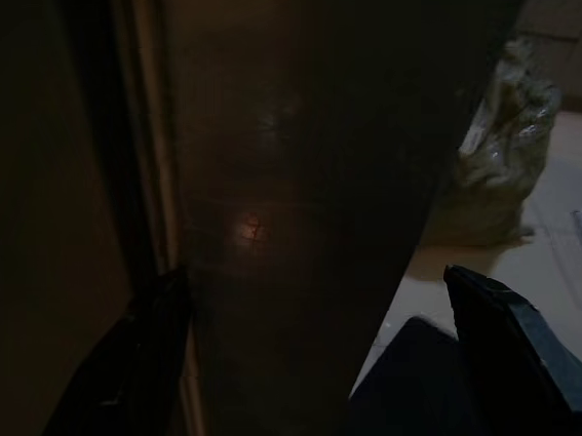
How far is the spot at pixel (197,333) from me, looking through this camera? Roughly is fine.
About 12 centimetres.
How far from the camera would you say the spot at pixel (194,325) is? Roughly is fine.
About 11 centimetres.
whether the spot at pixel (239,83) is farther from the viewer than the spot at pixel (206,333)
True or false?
False.
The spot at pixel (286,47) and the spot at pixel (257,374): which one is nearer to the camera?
The spot at pixel (286,47).
